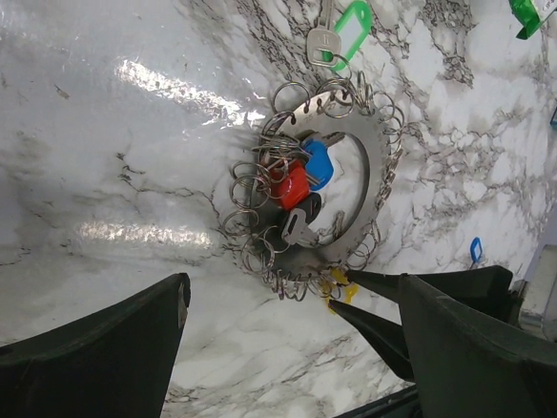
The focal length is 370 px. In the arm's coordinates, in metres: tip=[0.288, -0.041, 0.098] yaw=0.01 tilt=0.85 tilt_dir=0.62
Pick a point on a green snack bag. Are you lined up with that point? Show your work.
Green snack bag: pixel (530, 19)
Spot straight below the gripper: (189, 220)
Gap right in the picture: about 0.252 m
Gap up in the picture: about 0.107 m
Picture right, in the arm's axes = (cos(yaw), sin(yaw)) = (cos(0.01), sin(0.01)) = (1.000, 0.010)
Picture up, in the arm's axes = (-sin(yaw), cos(yaw)) = (-0.010, 1.000)
Move = gap right * picture right + gap up * picture up = 0.252 * (1.000, 0.010) + 0.107 * (-0.010, 1.000) = (0.251, 0.110) m
Target = tip + move = (0.288, -0.041) + (0.251, 0.110) = (0.539, 0.069) m
Distance to move = sqrt(0.251^2 + 0.110^2) = 0.274 m
Lined up (within 0.02 m)? 0.274 >= 0.02, so no
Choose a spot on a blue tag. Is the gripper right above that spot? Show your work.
Blue tag: pixel (319, 166)
Spot straight below the gripper: (189, 220)
Gap right in the picture: about 0.085 m
Gap up in the picture: about 0.017 m
Picture right, in the arm's axes = (cos(yaw), sin(yaw)) = (cos(0.01), sin(0.01)) = (1.000, 0.010)
Picture up, in the arm's axes = (-sin(yaw), cos(yaw)) = (-0.010, 1.000)
Move = gap right * picture right + gap up * picture up = 0.085 * (1.000, 0.010) + 0.017 * (-0.010, 1.000) = (0.085, 0.018) m
Target = tip + move = (0.288, -0.041) + (0.085, 0.018) = (0.373, -0.023) m
Distance to move = sqrt(0.085^2 + 0.018^2) = 0.087 m
Lined up (within 0.02 m)? 0.087 >= 0.02, so no
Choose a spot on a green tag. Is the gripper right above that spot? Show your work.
Green tag: pixel (355, 24)
Spot straight below the gripper: (189, 220)
Gap right in the picture: about 0.126 m
Gap up in the picture: about 0.101 m
Picture right, in the arm's axes = (cos(yaw), sin(yaw)) = (cos(0.01), sin(0.01)) = (1.000, 0.010)
Picture up, in the arm's axes = (-sin(yaw), cos(yaw)) = (-0.010, 1.000)
Move = gap right * picture right + gap up * picture up = 0.126 * (1.000, 0.010) + 0.101 * (-0.010, 1.000) = (0.125, 0.102) m
Target = tip + move = (0.288, -0.041) + (0.125, 0.102) = (0.413, 0.061) m
Distance to move = sqrt(0.125^2 + 0.102^2) = 0.161 m
Lined up (within 0.02 m)? 0.161 >= 0.02, so no
